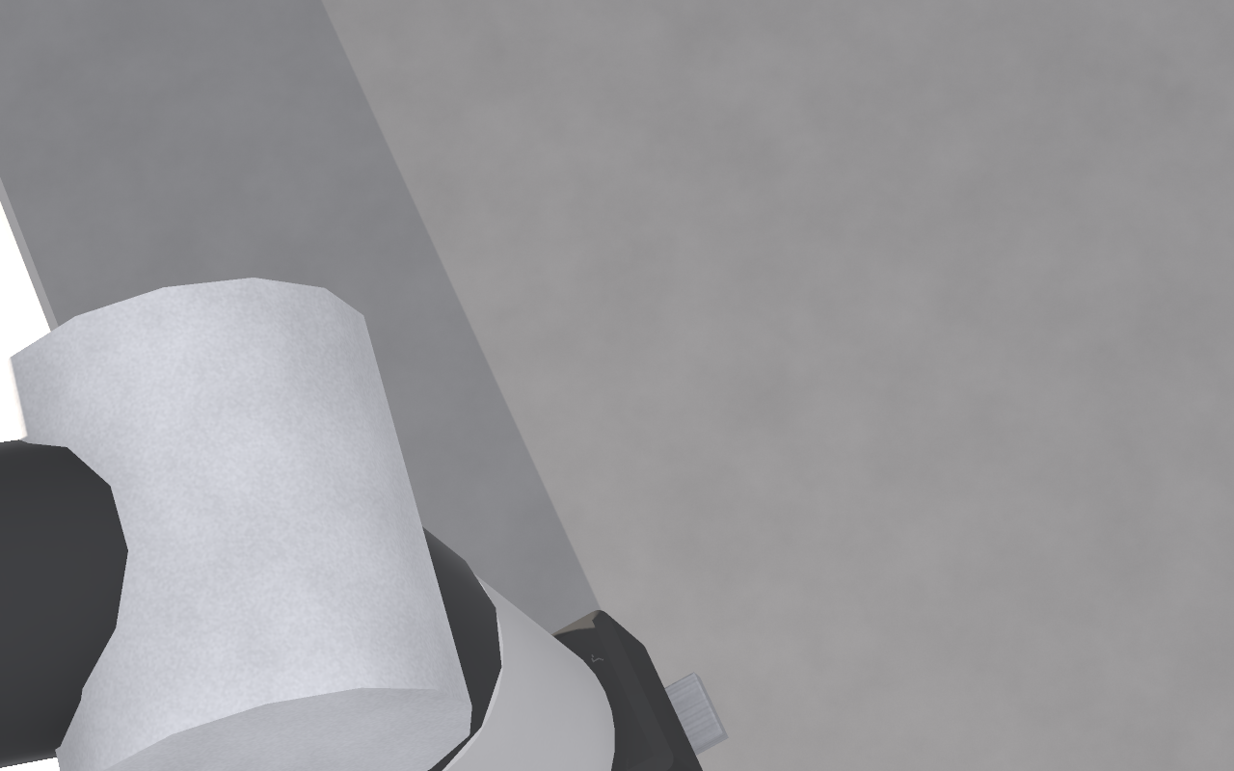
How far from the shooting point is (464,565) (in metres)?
0.578

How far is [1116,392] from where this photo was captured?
5.920 feet

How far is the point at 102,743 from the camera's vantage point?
479mm

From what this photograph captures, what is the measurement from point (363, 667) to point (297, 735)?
2.1cm

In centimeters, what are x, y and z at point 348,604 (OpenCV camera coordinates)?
(-4.6, 3.8, 48.5)

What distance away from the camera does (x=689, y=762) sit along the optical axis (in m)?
0.657

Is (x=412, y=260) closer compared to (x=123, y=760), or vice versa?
(x=123, y=760)

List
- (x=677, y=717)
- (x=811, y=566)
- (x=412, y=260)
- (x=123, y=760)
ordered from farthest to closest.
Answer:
(x=412, y=260)
(x=811, y=566)
(x=677, y=717)
(x=123, y=760)

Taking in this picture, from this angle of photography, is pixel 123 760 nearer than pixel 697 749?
Yes

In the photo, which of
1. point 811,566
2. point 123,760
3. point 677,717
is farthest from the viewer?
point 811,566

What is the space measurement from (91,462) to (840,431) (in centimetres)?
134.8

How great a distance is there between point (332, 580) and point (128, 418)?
0.047m

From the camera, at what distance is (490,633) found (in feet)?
1.871

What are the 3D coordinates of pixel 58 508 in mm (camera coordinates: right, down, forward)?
(-96, 21, 485)

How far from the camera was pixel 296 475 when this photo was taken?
492 mm

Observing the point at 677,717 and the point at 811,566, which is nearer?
the point at 677,717

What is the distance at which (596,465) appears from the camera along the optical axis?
1.833m

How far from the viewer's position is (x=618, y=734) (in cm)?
64.4

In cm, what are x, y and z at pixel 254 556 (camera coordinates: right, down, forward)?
(-6.2, 2.9, 48.3)

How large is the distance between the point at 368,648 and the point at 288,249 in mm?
1456

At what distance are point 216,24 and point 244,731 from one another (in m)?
1.562

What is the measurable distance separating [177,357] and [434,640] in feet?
0.222

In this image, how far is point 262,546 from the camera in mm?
484
